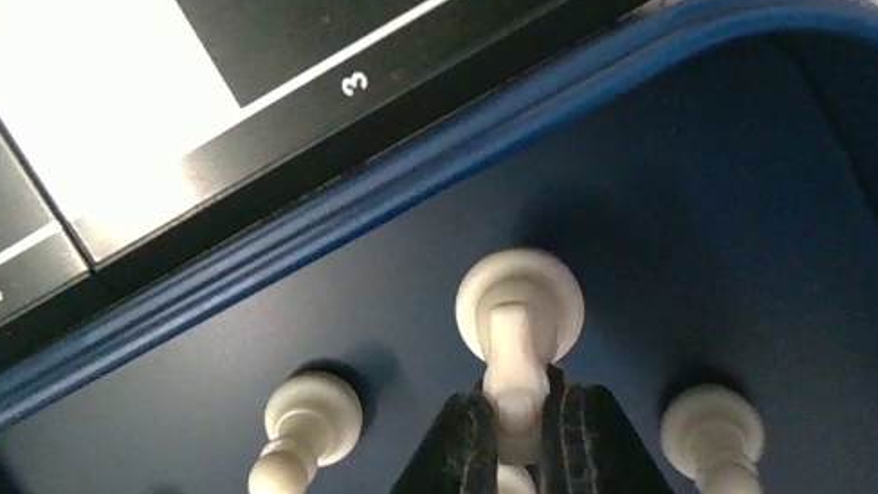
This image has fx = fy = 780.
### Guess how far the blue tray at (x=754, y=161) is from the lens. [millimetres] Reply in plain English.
The blue tray at (x=754, y=161) appears at a camera distance of 120 millimetres.

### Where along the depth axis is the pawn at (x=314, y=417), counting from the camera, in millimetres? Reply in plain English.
The pawn at (x=314, y=417) has a depth from the camera of 122 millimetres.

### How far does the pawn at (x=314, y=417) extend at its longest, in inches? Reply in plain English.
The object referred to as the pawn at (x=314, y=417) is roughly 0.8 inches long.

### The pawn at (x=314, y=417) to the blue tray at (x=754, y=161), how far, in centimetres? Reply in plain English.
The vector from the pawn at (x=314, y=417) to the blue tray at (x=754, y=161) has a length of 8.0 centimetres.

